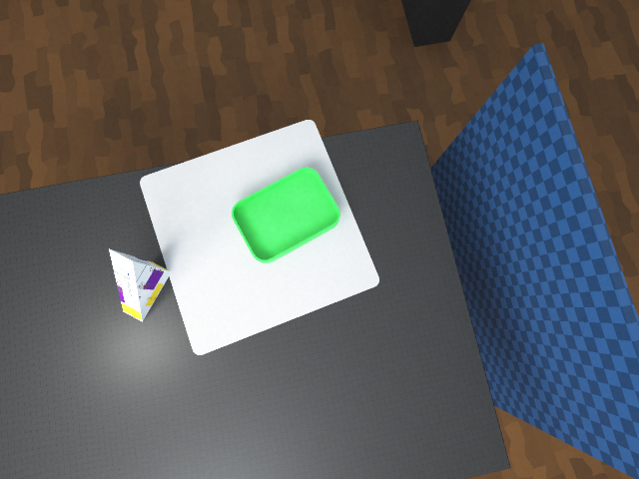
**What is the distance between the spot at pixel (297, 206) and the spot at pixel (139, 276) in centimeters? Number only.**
34.7

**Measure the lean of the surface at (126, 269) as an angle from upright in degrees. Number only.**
33

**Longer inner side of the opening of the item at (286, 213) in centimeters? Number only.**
20.2

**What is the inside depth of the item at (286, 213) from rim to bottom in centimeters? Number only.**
2.2

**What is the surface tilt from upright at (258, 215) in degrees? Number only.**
90

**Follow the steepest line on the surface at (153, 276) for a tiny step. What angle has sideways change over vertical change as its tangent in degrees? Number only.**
0

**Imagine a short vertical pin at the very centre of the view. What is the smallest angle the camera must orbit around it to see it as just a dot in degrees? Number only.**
11

